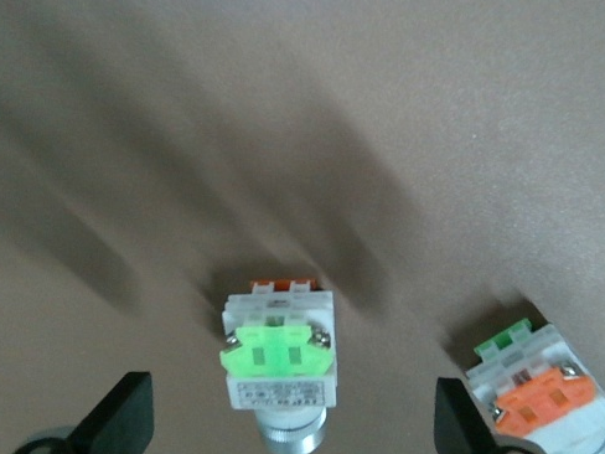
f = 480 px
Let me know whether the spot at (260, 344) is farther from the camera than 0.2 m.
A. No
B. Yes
A
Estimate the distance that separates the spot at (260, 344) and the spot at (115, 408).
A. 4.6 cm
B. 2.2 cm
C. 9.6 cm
A
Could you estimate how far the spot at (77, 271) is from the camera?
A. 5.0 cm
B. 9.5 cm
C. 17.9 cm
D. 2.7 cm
C
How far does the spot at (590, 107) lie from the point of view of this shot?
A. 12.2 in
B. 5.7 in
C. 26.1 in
B
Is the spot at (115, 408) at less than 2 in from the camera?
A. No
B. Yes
A
